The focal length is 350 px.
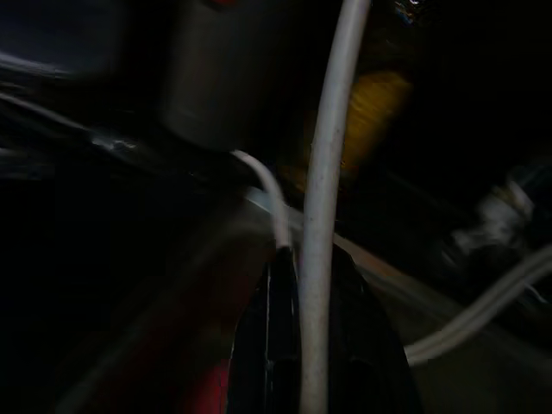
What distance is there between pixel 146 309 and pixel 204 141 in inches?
8.08

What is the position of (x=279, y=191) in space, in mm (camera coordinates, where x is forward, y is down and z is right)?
(393, -6, 1)

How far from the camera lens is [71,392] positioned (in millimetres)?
173

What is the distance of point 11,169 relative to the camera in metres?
0.220

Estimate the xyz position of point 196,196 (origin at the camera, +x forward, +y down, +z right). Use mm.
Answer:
(316, 0, -75)

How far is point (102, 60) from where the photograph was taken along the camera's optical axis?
40.9 cm

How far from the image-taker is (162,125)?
1.287 ft

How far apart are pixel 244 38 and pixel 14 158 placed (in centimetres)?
21.6

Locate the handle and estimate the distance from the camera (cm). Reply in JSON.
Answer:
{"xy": [323, 216], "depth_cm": 7.6}

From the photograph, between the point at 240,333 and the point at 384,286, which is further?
the point at 384,286

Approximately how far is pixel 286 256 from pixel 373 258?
33.2cm

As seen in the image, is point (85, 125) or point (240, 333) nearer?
point (240, 333)

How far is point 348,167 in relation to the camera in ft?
1.341

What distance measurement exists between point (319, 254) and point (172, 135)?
13.59 inches

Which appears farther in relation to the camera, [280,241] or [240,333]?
[280,241]

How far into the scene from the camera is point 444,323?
38.0 centimetres

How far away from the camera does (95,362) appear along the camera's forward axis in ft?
0.611

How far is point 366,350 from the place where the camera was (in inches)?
2.50
